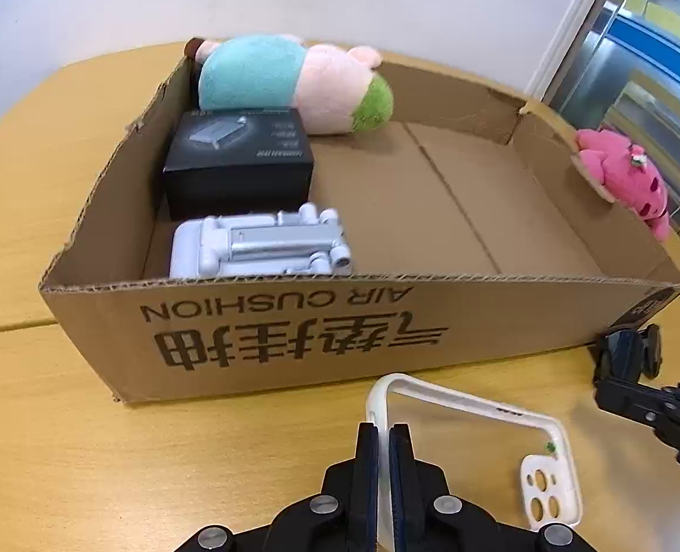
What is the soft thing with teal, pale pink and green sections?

A plush toy

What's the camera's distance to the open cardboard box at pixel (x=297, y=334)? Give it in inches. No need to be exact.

about 6 inches

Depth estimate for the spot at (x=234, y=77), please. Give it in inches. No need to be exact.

about 11 inches

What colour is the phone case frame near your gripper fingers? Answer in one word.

White

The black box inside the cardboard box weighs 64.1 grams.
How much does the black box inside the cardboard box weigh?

The black box weighs 64.1 grams.

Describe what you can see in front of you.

An open cardboard box sits on a wooden table, holding a plush toy, a black box and a folded silver-white device. A white phone case lies in front of it by your black gripper fingers. A pink plush toy is at the right side of the box, and part of another black mechanism shows at the right edge.

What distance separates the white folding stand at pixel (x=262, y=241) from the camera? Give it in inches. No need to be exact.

about 8 inches

